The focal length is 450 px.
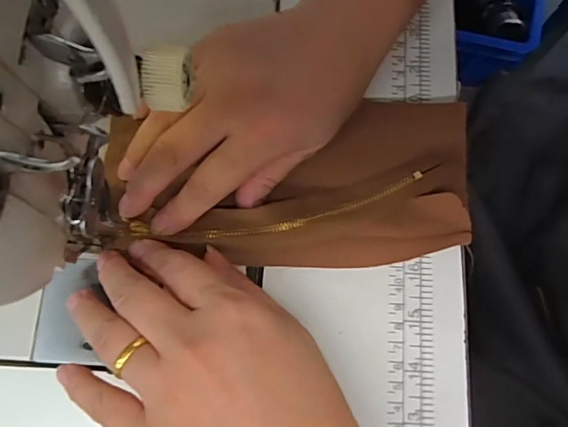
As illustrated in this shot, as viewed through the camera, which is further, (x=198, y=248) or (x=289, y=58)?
(x=198, y=248)

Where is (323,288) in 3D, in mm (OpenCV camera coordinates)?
(22, 41, 248)

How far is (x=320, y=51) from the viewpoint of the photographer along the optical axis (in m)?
0.225

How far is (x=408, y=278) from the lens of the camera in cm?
24.7

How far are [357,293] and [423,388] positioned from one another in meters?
0.058

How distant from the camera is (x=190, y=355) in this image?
0.182m

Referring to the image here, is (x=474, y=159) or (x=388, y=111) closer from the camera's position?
(x=388, y=111)

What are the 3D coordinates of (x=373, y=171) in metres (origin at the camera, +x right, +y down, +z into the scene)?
(0.052, -0.025, 0.261)

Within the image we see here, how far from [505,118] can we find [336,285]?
0.281 m

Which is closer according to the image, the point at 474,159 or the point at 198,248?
the point at 198,248

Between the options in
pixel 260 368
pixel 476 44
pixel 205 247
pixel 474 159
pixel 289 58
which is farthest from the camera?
pixel 476 44

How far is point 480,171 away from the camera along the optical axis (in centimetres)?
41.6

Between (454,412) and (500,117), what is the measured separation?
294 millimetres

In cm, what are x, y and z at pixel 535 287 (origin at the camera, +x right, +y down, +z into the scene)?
(21.9, 6.4, 39.1)

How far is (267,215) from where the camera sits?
24.1 centimetres

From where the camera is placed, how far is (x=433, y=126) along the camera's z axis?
0.266 m

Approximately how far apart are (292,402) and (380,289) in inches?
3.45

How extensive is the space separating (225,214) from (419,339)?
124 mm

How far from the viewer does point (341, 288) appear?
0.248m

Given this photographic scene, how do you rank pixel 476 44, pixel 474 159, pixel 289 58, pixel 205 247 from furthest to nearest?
pixel 476 44 → pixel 474 159 → pixel 205 247 → pixel 289 58

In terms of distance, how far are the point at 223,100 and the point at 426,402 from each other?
0.184m

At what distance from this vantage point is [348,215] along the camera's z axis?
0.250 metres

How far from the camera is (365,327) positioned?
0.243 metres
